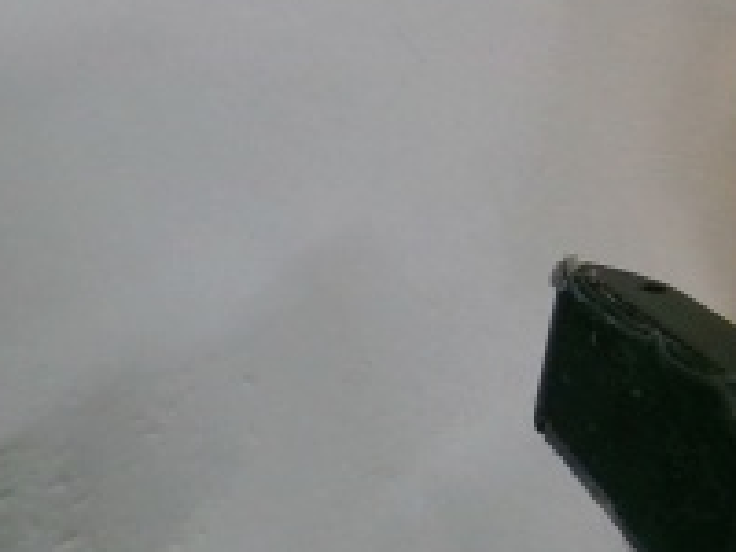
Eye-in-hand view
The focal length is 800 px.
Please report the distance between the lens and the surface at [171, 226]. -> 14.8 centimetres
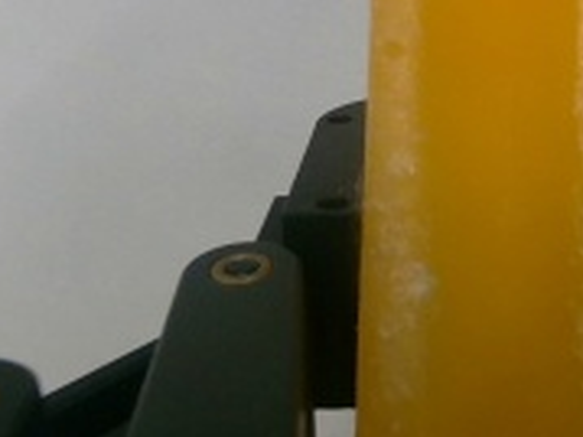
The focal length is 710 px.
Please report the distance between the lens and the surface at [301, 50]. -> 21.7 centimetres
